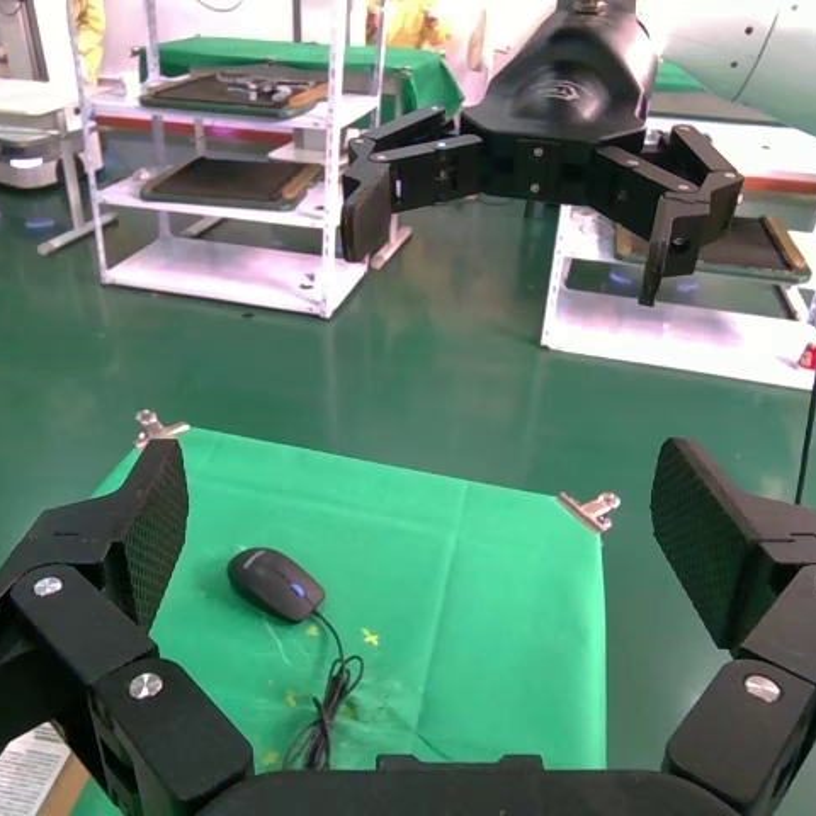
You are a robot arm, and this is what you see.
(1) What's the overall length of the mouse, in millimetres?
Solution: 99
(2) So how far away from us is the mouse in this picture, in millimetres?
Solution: 732
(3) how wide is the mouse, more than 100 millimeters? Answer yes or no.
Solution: No.
